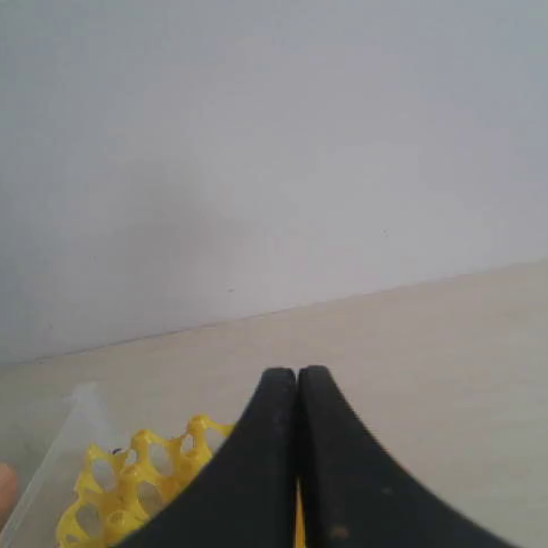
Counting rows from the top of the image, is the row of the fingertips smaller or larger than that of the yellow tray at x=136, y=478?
smaller
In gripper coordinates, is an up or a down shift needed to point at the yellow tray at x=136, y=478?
down
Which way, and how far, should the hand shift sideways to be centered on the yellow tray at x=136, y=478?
11.0 centimetres to the left
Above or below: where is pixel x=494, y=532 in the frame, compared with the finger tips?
below
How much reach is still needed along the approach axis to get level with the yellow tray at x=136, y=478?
approximately 23.0 centimetres
